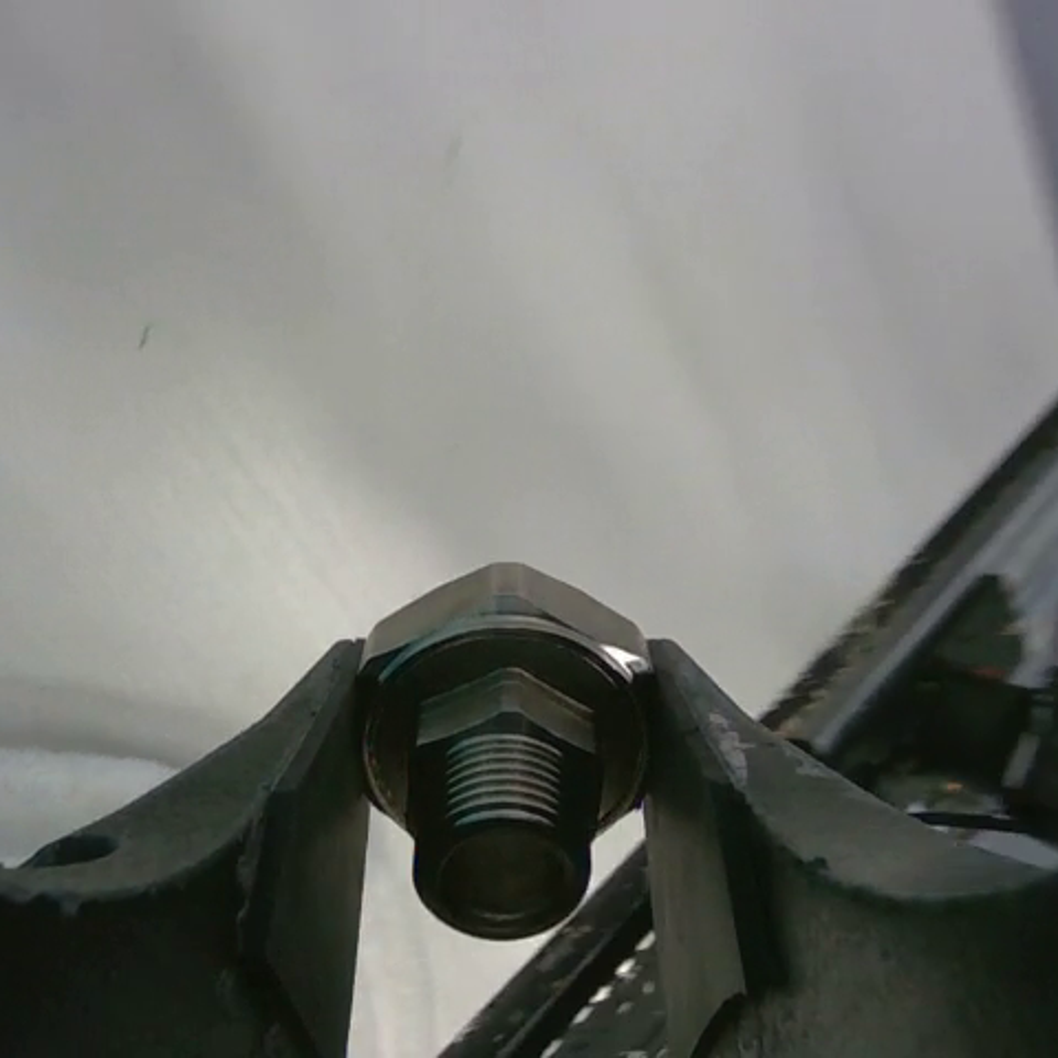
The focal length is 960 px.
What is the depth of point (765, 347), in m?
0.450
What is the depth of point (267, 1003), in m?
0.071
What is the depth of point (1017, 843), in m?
0.490
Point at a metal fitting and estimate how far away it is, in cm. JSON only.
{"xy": [503, 677], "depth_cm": 11.7}
